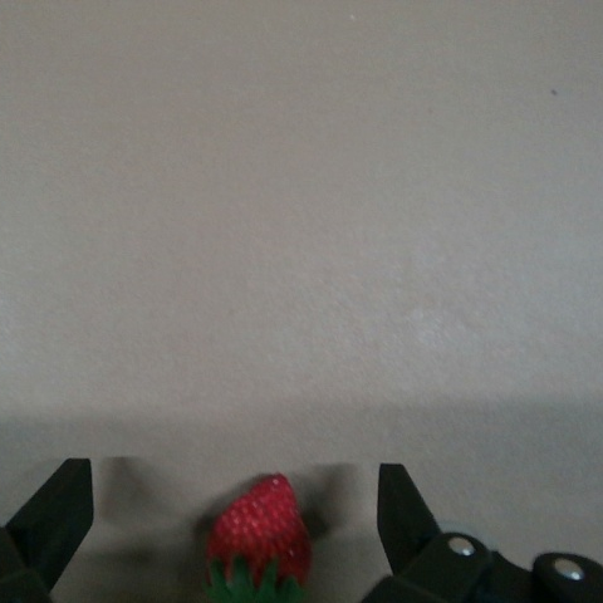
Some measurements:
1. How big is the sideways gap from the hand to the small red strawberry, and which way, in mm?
right: 8 millimetres
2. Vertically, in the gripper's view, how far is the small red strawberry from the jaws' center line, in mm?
down: 2 millimetres
